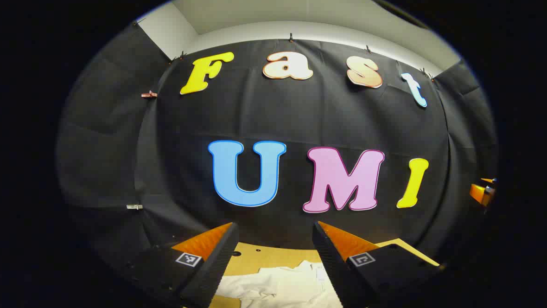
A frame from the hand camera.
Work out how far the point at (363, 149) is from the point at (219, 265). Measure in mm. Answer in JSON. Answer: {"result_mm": 642}
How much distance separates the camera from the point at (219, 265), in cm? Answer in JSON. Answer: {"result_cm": 7.1}
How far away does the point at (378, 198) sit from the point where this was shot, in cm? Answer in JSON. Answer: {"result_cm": 53.3}
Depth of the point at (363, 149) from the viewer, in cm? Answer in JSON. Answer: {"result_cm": 54.5}
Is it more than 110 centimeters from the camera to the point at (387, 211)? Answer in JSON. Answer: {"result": false}
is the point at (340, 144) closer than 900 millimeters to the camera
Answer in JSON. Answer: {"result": true}
